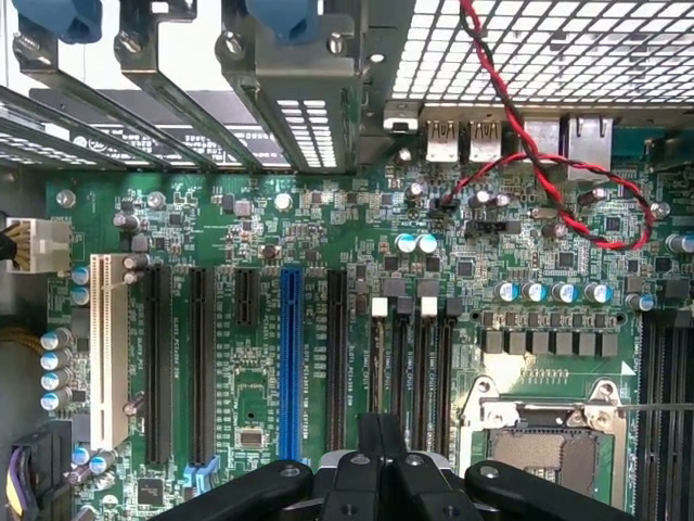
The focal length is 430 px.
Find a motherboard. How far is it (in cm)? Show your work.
Position in the image: (234, 314)
Edges: (44, 337), (644, 326)
Apparent size = sqrt((644 - 44)^2 + (337 - 326)^2) = 600 px
Actual size ≈ 27.4 cm
Distance = focal length * actual size / apparent size = 430 * 27.4 / 600 = 19.6 cm
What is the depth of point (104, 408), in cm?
18.6
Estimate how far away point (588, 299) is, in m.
0.194
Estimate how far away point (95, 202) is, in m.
0.197
